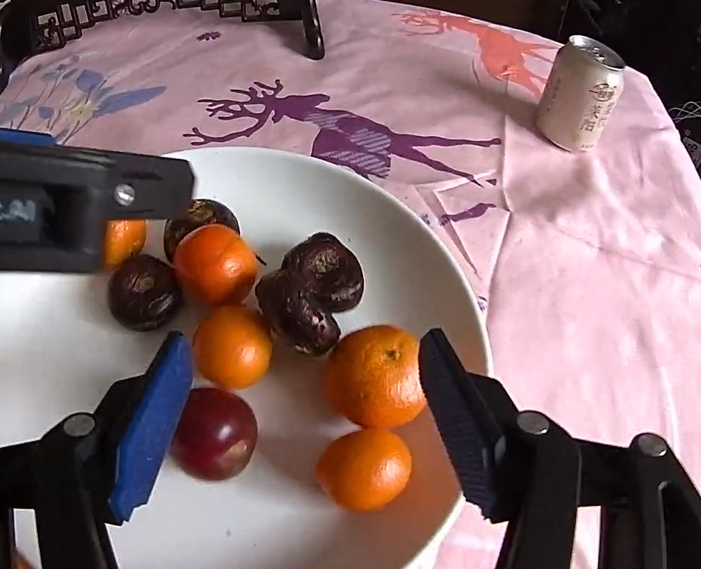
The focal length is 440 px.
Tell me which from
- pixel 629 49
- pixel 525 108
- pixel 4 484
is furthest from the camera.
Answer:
pixel 629 49

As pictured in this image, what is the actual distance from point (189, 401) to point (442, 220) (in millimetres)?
181

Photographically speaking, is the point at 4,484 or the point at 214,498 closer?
the point at 4,484

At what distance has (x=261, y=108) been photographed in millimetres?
322

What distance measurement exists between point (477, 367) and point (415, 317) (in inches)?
1.69

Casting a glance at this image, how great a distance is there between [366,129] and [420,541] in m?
0.276

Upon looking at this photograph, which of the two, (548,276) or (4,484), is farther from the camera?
(548,276)

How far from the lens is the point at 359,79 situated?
14.33 inches

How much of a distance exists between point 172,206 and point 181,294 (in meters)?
0.097

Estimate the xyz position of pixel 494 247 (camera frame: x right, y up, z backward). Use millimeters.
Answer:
(89, 21, -259)

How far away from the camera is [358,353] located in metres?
0.175

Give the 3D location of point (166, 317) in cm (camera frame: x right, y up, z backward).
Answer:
(-8.9, -1.8, -20.1)

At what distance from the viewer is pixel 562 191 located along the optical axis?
11.60 inches

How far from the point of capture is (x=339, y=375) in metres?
0.176

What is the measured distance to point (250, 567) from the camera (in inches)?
5.98

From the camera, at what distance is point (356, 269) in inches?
8.57

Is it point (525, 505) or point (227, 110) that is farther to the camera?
point (227, 110)

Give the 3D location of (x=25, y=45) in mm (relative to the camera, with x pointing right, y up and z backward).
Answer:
(-382, 272, -351)

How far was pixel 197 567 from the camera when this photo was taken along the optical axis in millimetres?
149

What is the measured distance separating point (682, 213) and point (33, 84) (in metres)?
0.644

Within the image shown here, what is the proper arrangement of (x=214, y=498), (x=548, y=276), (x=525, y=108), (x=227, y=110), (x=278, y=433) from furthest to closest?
(x=525, y=108)
(x=227, y=110)
(x=548, y=276)
(x=278, y=433)
(x=214, y=498)

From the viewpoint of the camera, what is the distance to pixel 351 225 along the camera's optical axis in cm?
24.1

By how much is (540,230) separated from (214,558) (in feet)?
0.850
